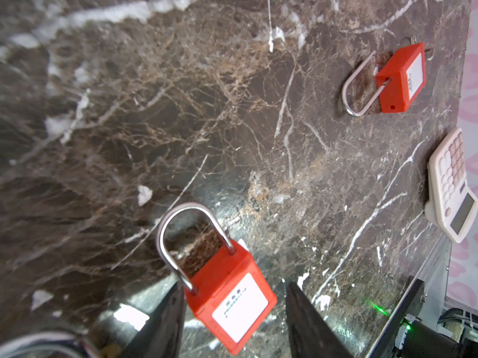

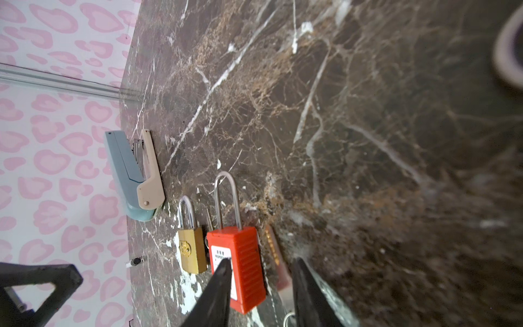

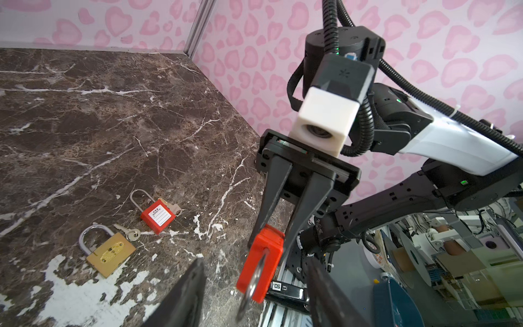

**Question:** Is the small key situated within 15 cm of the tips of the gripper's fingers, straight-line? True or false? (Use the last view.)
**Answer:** false

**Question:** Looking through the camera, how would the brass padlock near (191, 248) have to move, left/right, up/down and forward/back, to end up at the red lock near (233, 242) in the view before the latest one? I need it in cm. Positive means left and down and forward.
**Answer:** -5.0, -3.0, -6.2

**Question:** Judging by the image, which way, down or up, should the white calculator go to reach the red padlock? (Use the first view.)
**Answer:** down

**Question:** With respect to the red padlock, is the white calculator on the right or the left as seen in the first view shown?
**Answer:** right

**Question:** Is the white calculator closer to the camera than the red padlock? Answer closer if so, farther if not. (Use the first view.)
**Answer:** farther

